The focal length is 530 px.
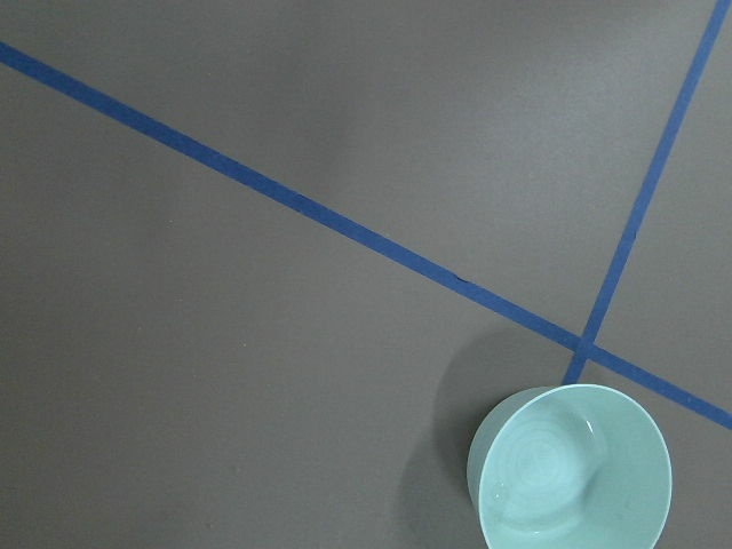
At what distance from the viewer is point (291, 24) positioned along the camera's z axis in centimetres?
30.7

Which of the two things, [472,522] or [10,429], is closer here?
[10,429]

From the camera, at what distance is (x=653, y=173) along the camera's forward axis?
13.72 inches

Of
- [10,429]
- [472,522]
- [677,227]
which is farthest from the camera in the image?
[677,227]

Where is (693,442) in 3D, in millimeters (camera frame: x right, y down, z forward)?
(220, 111, 355)

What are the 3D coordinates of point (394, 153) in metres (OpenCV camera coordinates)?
(0.017, -0.074, 0.318)

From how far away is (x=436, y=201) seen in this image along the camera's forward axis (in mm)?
323

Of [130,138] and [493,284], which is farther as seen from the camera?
[493,284]

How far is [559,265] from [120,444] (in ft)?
0.919

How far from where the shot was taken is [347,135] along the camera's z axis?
1.026 ft

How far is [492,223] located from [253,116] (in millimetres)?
157

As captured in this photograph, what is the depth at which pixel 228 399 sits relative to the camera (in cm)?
30.1

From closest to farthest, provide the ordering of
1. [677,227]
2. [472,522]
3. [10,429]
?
[10,429], [472,522], [677,227]

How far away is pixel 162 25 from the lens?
0.294 meters

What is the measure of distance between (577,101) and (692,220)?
113 millimetres

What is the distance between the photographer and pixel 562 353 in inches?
13.30

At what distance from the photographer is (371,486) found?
0.316 metres

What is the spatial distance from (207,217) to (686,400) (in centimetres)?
33.0

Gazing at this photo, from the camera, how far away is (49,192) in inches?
11.21

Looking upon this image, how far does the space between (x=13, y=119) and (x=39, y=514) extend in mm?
212

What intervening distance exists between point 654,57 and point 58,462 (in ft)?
1.434

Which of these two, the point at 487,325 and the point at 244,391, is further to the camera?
the point at 487,325

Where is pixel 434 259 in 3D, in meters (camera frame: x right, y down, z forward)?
(0.041, -0.011, 0.323)
